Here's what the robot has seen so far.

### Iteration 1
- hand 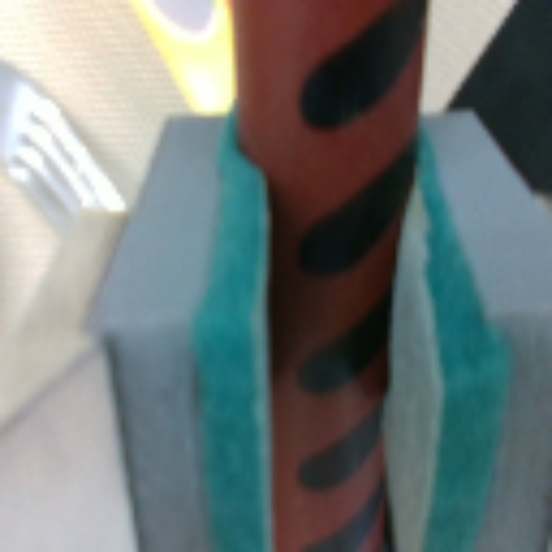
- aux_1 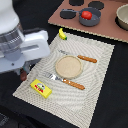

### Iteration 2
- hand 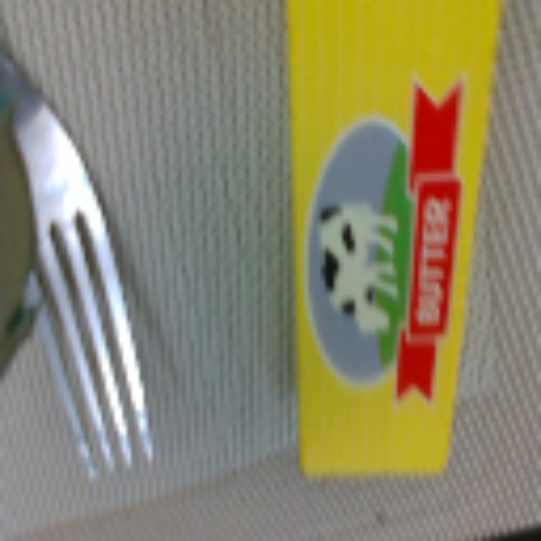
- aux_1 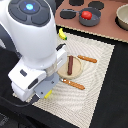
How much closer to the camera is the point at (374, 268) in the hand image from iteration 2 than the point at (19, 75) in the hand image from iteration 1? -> 10.0 cm
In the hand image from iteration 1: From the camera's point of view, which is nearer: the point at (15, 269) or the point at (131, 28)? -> The point at (131, 28)
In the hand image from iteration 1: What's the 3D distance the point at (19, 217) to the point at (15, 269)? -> 1.8 cm
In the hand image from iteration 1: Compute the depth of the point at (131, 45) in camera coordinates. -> 19.2 cm
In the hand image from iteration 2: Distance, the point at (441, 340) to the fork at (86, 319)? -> 8.9 cm
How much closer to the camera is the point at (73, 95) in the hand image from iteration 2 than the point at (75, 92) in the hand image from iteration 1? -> 8.3 cm
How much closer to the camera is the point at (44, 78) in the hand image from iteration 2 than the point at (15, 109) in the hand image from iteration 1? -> 8.8 cm
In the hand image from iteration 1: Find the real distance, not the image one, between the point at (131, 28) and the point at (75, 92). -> 2.9 cm
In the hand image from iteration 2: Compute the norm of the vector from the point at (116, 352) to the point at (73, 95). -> 5.2 cm
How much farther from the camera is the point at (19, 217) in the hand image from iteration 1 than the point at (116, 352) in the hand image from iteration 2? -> 7.5 cm
